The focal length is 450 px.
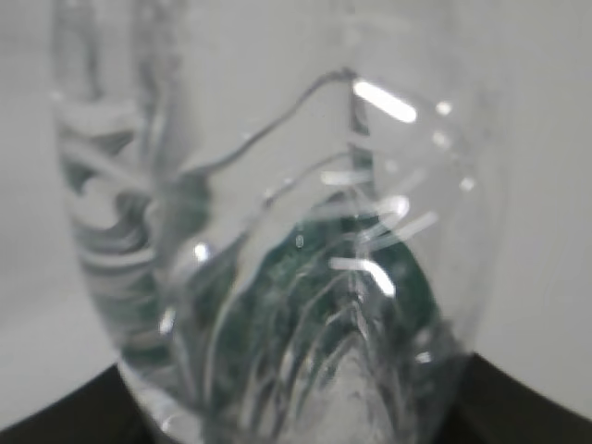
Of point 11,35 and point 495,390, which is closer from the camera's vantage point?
point 495,390

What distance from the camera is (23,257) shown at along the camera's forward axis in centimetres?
21.8

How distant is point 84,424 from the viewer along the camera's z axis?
0.207 ft

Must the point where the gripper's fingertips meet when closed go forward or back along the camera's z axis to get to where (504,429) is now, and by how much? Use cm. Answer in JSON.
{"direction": "back", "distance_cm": 6.1}

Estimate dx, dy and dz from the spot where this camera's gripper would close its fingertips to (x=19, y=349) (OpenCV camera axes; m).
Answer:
(-0.133, 0.044, 0.100)

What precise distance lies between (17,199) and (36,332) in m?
0.068

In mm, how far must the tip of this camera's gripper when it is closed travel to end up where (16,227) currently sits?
160

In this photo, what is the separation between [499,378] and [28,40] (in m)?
0.230

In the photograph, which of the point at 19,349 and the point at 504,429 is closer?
the point at 504,429

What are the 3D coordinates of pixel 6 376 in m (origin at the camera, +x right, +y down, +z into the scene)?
(-0.138, 0.081, 0.216)

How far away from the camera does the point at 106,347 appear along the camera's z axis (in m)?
0.269

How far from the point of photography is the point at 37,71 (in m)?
0.214

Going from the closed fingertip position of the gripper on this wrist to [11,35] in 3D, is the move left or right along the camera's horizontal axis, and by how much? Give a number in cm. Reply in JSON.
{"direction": "left", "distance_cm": 12.6}

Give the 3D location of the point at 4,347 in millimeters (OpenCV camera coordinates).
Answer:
(-137, 66, 213)

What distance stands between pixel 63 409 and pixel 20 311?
18.2cm

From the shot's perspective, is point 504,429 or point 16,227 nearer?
point 504,429

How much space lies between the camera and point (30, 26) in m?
0.210

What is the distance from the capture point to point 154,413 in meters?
0.071

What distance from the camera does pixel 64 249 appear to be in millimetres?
237

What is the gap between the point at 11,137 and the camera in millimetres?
207

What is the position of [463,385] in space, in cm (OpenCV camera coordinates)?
(2.6, 2.9, 7.3)

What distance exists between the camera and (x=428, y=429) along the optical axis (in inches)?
3.04

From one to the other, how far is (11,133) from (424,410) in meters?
0.209

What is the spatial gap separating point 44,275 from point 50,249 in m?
0.013
